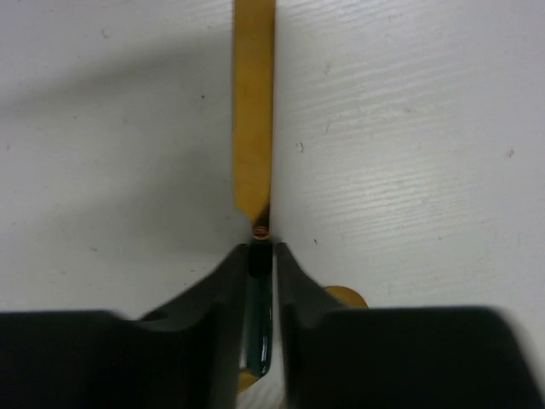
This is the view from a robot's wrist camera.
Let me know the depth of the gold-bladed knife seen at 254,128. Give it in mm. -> 129 mm
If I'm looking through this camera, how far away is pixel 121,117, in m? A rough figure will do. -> 0.13 m
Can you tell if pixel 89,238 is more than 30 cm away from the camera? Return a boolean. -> False
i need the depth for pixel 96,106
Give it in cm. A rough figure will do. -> 12 cm
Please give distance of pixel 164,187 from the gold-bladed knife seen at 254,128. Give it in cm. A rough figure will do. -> 4 cm
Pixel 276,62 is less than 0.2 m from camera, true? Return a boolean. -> True
